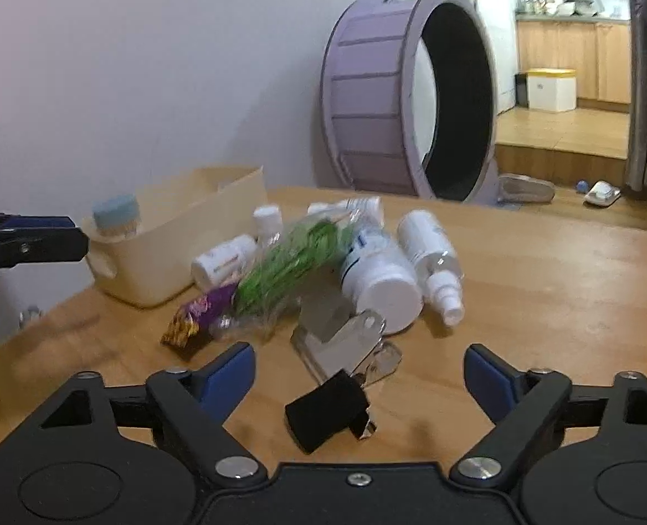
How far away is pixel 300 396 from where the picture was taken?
216 mm

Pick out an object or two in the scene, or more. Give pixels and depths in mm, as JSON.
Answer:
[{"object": "wooden table", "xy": [597, 304], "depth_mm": 251}, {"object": "green packet", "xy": [287, 265], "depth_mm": 272}, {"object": "purple snack packet", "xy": [201, 315], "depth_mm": 276}, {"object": "spray bottle", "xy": [434, 257], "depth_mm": 283}, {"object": "purple wheel", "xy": [393, 94], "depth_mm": 1014}]

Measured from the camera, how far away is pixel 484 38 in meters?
1.36

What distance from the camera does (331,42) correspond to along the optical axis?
111.1cm

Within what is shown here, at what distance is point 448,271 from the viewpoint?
277 mm

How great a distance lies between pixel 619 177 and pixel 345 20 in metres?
1.46

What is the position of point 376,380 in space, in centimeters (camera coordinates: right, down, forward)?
(3.1, 7.0, 23.5)

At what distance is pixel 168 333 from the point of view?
0.956 feet

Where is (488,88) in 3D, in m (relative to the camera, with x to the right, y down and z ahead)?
(0.668, -0.717, 1.491)

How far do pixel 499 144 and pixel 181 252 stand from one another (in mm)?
2005

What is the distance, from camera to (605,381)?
0.19 metres

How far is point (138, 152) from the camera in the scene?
903 mm

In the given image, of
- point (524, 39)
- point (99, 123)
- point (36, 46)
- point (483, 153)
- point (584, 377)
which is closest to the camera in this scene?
point (584, 377)

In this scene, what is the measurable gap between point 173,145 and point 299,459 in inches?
37.10

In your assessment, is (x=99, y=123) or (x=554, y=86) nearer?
(x=99, y=123)

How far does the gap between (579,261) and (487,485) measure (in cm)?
31.8

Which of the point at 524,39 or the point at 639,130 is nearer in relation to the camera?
the point at 639,130

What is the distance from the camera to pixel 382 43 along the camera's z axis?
1020mm
